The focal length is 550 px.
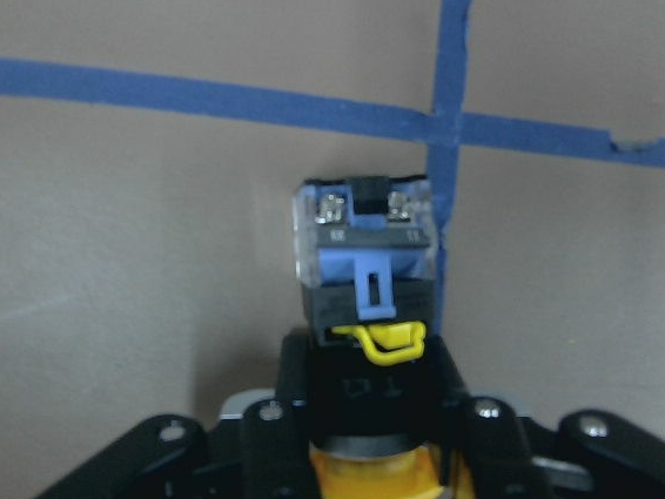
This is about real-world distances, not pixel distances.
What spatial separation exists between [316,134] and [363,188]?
39mm

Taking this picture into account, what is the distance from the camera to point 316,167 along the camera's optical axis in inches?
6.18

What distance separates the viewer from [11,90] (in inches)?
5.67

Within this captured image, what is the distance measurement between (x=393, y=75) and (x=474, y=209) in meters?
0.05

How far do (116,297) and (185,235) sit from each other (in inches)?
0.98

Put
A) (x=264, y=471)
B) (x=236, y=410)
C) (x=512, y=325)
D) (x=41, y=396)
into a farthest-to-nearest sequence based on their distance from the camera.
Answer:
(x=512, y=325) > (x=41, y=396) > (x=236, y=410) > (x=264, y=471)

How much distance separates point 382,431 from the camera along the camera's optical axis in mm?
125

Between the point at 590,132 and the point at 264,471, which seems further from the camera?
the point at 590,132

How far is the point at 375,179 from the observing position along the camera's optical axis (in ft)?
0.41

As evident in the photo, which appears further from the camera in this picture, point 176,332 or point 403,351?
point 176,332

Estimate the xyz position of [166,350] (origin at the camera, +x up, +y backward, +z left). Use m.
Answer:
(-0.028, -0.151, 0.046)

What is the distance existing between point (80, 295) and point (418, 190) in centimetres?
9.4

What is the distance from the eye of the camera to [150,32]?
0.490 ft

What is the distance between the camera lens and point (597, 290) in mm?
171

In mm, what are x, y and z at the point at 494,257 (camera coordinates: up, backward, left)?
(-2, -165, -48)

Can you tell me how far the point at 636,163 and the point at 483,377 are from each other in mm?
82

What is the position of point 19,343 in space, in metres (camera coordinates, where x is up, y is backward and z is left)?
(-0.025, -0.145, 0.083)

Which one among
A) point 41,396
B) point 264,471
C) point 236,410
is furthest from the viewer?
point 41,396

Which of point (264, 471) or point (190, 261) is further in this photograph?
point (190, 261)

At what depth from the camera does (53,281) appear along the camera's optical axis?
14.6 cm

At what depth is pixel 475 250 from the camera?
165mm

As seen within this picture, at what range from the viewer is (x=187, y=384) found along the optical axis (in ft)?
0.50

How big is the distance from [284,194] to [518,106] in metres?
0.08
